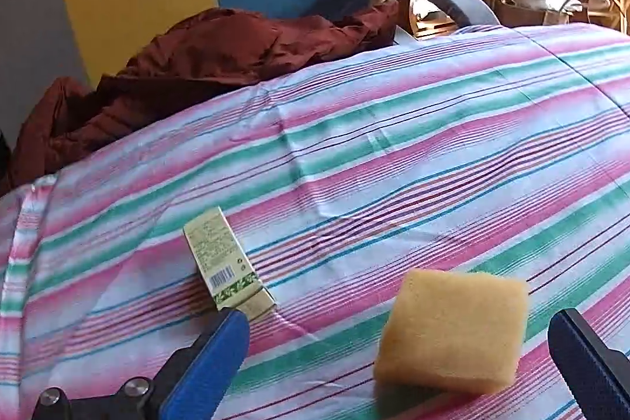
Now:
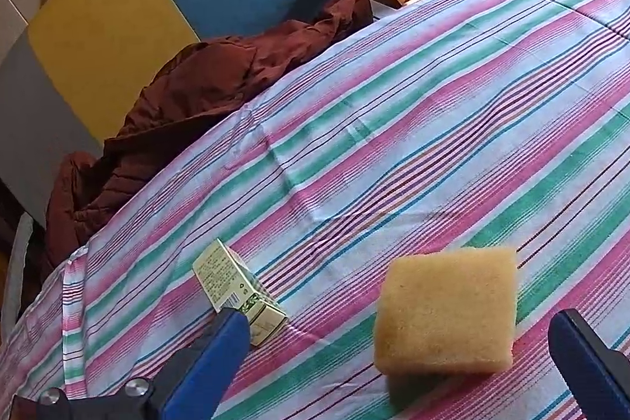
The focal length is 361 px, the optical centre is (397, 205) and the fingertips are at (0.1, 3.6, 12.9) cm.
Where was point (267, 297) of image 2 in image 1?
[260, 280]
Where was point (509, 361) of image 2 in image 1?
[511, 382]
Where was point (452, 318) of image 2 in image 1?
[463, 334]
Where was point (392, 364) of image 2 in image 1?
[394, 369]
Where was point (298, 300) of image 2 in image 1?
[290, 290]
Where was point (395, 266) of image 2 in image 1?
[411, 275]
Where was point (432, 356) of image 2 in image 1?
[438, 367]
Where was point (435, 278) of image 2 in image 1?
[450, 294]
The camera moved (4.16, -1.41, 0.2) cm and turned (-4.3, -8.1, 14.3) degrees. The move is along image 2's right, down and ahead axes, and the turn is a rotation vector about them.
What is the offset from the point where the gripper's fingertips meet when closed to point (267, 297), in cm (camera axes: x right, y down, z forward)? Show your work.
Match in image 1: (260, 280)
Lens distortion: small
With the camera's turn undone = (260, 280) rotated by (4.3, 8.1, -14.3) degrees = (335, 274)
Shift in x = 335 - 267 = 68 px
Pixels from centre = 335 - 397 = -62 px
Depth = (focal length * move right - pixels from centre * move ahead) / shift = (361 * 4.16 - (-62) * 0.2) / 68 = (1501.76 - (-12.4)) / 68 = 1514.16 / 68 = 22.3 cm
Right of the camera ≈ -8.6 cm
Down from the camera ≈ 6.1 cm
From the fingertips = (right, down, depth) - fingertips = (-8.6, 6.1, 22.3) - (0.1, 3.6, 12.9) = (-8.7, 2.5, 9.4) cm
Between the fingers? no
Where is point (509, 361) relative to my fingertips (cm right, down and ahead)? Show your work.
Match in image 1: (511, 382)
Lens distortion: too large to triangulate
Depth ≈ 13.8 cm
Right of the camera ≈ 4.7 cm
Down from the camera ≈ 6.7 cm
From the fingertips = (right, down, depth) - fingertips = (4.7, 6.7, 13.8) - (0.1, 3.6, 12.9) = (4.6, 3.1, 0.9) cm
Between the fingers? no
